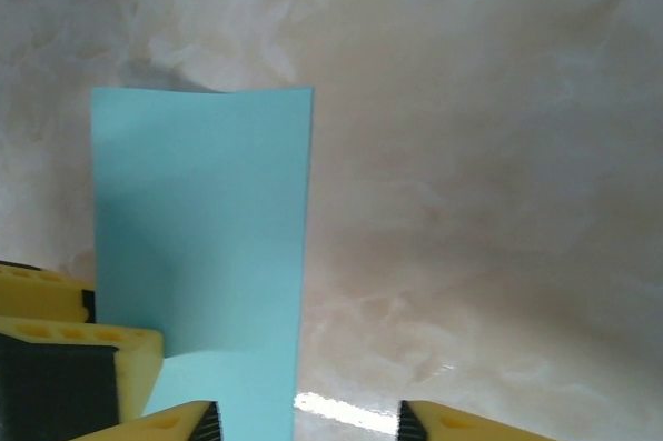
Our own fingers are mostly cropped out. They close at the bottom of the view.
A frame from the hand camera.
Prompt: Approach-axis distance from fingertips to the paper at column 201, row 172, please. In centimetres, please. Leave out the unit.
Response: 9.6

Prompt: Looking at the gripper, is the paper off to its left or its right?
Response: left

